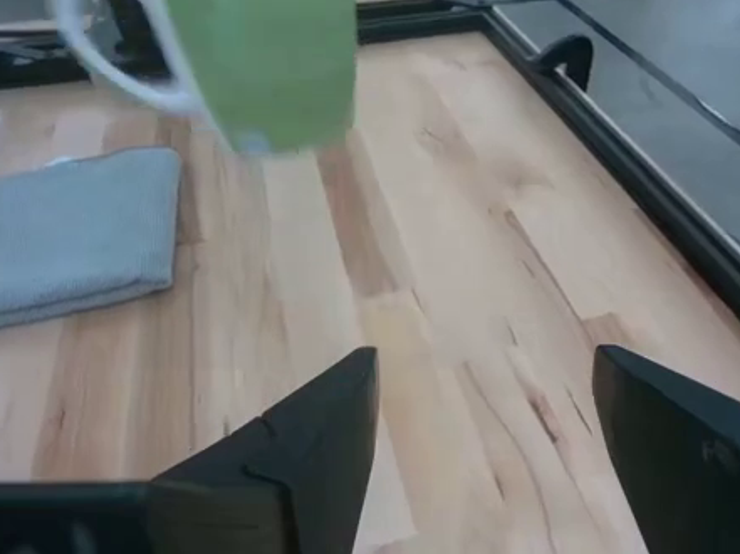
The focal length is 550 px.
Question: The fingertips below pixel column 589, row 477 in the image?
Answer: no

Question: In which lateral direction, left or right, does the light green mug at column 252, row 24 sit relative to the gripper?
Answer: left

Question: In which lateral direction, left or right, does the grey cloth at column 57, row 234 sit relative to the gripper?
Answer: left

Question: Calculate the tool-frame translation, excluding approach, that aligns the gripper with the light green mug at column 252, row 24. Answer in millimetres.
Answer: 80 left, 71 up

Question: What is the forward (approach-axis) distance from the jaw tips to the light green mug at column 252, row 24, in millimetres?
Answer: 131

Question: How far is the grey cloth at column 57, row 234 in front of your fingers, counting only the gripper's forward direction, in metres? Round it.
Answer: 0.25

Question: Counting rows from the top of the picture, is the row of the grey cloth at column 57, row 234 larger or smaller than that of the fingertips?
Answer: smaller

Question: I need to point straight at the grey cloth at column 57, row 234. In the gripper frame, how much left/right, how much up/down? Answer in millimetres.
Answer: 264 left, 48 down

